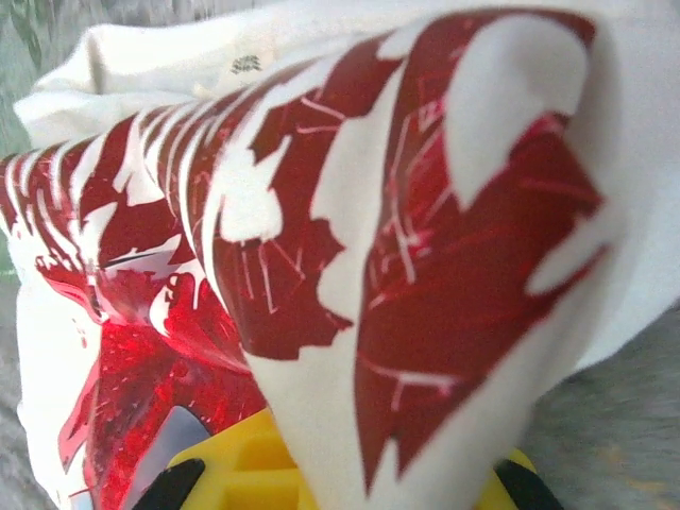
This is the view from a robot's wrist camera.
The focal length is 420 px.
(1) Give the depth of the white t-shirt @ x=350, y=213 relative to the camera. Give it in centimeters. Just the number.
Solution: 6.1
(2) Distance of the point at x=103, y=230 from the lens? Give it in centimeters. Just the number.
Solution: 11.6
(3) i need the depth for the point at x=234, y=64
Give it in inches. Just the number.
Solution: 5.0
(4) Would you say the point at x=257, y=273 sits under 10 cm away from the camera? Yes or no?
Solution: Yes
